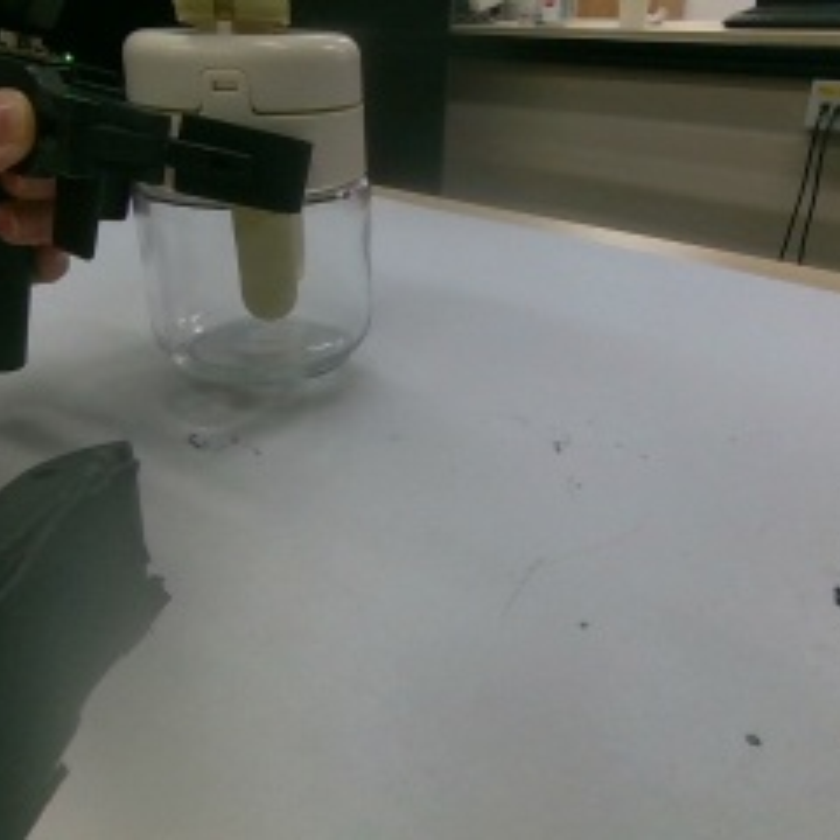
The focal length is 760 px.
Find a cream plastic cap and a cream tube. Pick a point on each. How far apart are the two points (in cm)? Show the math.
Cream plastic cap: at (225, 78), depth ≈ 22.8 cm
Cream tube: at (267, 264), depth ≈ 25.9 cm
Gap across the image ≈ 5.0 cm
Depth gap = 25.9 - 22.8 = 3.1 cm
Distance = √(gap across the image² + depth gap²) = √(5.0² + 3.1²) = 5.9 cm
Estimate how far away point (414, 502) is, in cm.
24.6
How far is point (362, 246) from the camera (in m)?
0.279
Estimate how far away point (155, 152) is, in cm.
21.3
